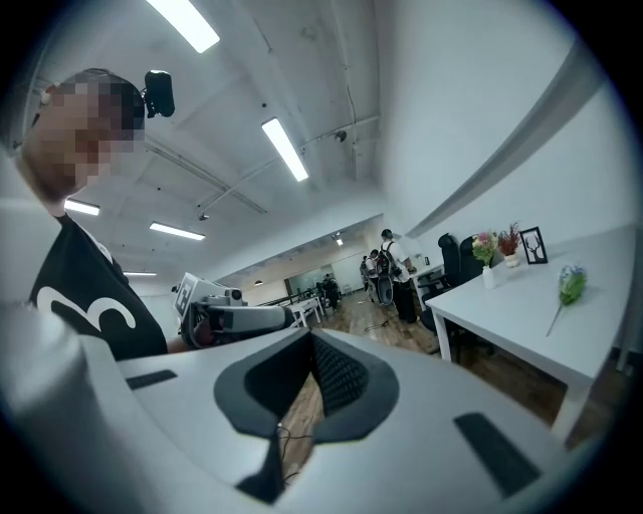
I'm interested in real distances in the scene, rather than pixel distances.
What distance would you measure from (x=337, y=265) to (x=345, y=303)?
132.9 cm

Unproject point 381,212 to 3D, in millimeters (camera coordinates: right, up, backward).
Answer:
(1500, 1011, -3239)

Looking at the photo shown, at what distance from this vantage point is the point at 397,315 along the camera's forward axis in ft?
8.900

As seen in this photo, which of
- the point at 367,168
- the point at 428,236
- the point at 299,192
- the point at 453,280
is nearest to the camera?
the point at 453,280

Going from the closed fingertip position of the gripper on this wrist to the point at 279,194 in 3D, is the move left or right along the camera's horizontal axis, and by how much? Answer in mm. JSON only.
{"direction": "left", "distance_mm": 836}

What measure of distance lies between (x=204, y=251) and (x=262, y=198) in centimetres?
274.6

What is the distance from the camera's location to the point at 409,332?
1918 millimetres

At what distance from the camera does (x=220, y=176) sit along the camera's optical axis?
2.260 meters

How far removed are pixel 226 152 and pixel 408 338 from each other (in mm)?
3840

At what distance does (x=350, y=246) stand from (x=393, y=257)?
2.756 metres

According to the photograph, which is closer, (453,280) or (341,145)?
(453,280)

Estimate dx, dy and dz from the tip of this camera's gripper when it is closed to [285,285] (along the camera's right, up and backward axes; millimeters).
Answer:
(-988, -923, -4857)

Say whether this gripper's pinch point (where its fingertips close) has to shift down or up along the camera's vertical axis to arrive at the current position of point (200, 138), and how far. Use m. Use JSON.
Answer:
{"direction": "up", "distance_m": 1.678}

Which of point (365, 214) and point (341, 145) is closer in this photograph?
point (341, 145)

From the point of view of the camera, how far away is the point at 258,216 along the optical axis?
12.814 feet

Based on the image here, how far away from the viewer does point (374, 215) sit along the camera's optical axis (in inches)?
128.73

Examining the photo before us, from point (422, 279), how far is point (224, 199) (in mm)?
4051

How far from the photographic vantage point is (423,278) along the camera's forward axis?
2.029 metres

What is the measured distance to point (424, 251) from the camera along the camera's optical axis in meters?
2.566

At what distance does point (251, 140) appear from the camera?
1.827 m

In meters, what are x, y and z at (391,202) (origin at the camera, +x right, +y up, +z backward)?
(1.627, 1.167, -2.965)

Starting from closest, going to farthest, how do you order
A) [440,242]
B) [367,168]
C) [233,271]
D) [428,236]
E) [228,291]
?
[228,291], [440,242], [428,236], [367,168], [233,271]

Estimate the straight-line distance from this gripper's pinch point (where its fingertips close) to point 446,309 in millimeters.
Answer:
891

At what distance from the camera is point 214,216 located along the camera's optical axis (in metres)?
3.309

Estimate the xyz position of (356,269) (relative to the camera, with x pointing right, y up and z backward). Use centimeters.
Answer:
(136.3, -44.3, -499.8)

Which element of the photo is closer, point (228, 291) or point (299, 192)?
point (228, 291)

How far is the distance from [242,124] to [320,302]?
4.859m
